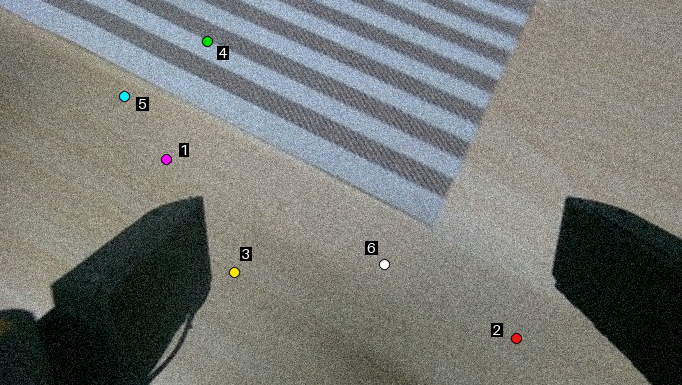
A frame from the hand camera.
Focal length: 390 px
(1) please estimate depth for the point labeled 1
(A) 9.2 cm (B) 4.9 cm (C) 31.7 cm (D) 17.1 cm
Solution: D
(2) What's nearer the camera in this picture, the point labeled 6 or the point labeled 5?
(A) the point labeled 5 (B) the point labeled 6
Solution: B
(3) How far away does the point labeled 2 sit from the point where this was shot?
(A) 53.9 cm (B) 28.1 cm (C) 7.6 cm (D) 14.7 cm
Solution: D
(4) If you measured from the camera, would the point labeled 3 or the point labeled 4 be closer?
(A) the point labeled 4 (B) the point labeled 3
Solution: B
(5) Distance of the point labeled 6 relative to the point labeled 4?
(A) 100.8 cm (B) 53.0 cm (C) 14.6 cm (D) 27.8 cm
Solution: C
